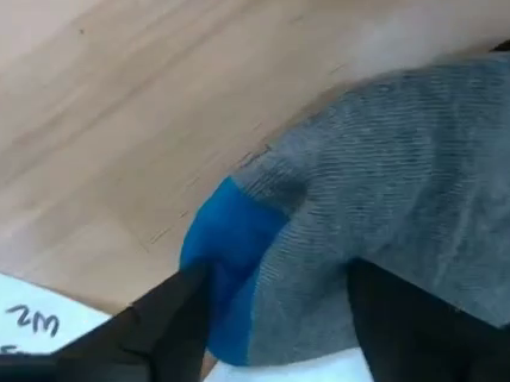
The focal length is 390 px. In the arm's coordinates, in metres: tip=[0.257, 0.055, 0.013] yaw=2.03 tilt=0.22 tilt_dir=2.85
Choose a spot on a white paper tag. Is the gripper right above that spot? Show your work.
White paper tag: pixel (16, 324)
Going straight down, the gripper lands at: (279, 280)
Error right in the picture ≈ -0.080 m
Error up in the picture ≈ -0.016 m
Picture right, in the arm's axes = (cos(yaw), sin(yaw)) = (cos(2.03), sin(2.03)) = (-0.443, 0.896)
Picture up, in the arm's axes = (-sin(yaw), cos(yaw)) = (-0.896, -0.443)
Move = error right × picture right + error up × picture up = -0.080 × (-0.443, 0.896) + (-0.016) × (-0.896, -0.443) = (0.050, -0.065) m
Goal = tip + move = (0.257, 0.055) + (0.050, -0.065) = (0.307, -0.010) m
Distance to move = √(0.050² + (-0.065)²) = 0.082 m
Lined up (within 0.02 m)? 0.082 ≥ 0.02, so no
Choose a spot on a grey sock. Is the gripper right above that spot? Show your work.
Grey sock: pixel (431, 175)
Going straight down, the gripper lands at: (279, 280)
Error right in the picture ≈ 0.038 m
Error up in the picture ≈ 0.030 m
Picture right, in the arm's axes = (cos(yaw), sin(yaw)) = (cos(2.03), sin(2.03)) = (-0.443, 0.896)
Picture up, in the arm's axes = (-sin(yaw), cos(yaw)) = (-0.896, -0.443)
Move = error right × picture right + error up × picture up = 0.038 × (-0.443, 0.896) + 0.030 × (-0.896, -0.443) = (-0.044, 0.021) m
Goal = tip + move = (0.257, 0.055) + (-0.044, 0.021) = (0.213, 0.076) m
Distance to move = √((-0.044)² + 0.021²) = 0.049 m
Lined up (within 0.02 m)? 0.049 ≥ 0.02, so no
